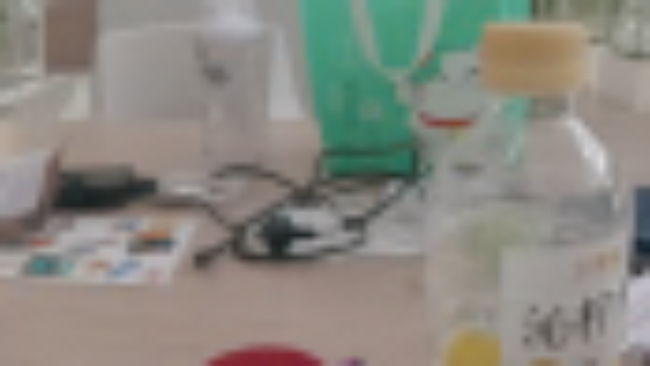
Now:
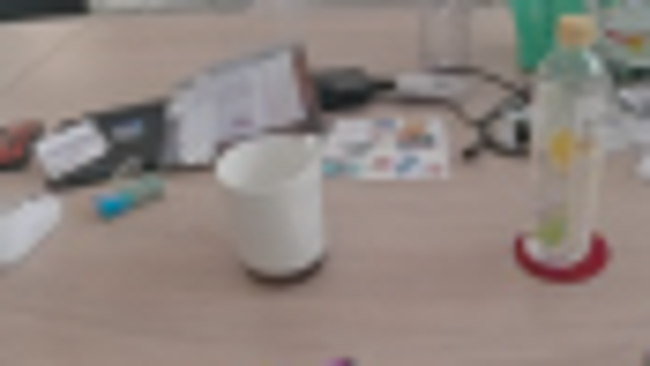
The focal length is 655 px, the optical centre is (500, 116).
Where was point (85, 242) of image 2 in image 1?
out of view
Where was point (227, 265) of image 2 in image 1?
out of view
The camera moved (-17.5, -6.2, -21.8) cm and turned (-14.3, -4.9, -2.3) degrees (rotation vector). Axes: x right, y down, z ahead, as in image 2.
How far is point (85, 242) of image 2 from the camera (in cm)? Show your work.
Match in image 1: out of view, so can't triangulate
Depth by eye ≈ 56.6 cm
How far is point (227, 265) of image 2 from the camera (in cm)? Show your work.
Match in image 1: out of view, so can't triangulate
Depth by eye ≈ 56.1 cm
